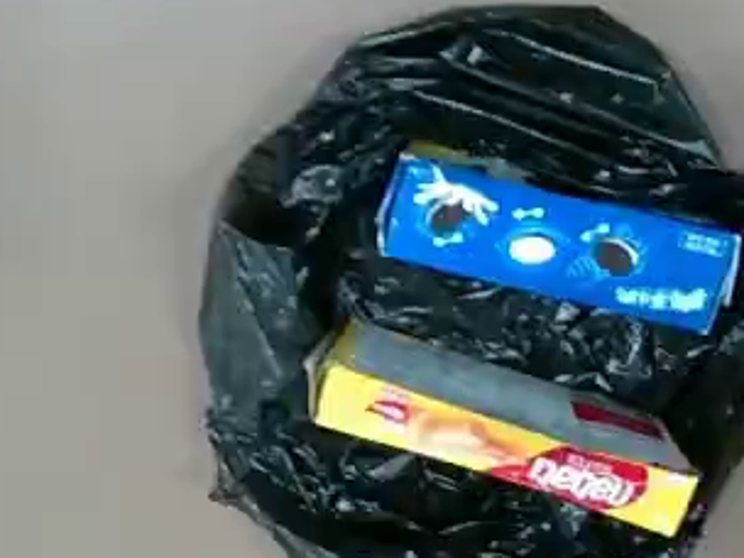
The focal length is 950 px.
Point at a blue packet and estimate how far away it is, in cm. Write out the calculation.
Location: (458, 219)
Endpoints: (384, 196), (729, 288)
Size in pixels = √((729 − 384)² + (288 − 196)²) = 357 px
True size ≈ 18.1 cm
Distance from the camera = focal length × true size ÷ size in pixels = 950 × 18.1 ÷ 357 = 48.2 cm
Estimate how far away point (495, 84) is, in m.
0.476
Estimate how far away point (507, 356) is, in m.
0.557
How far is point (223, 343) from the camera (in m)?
0.518
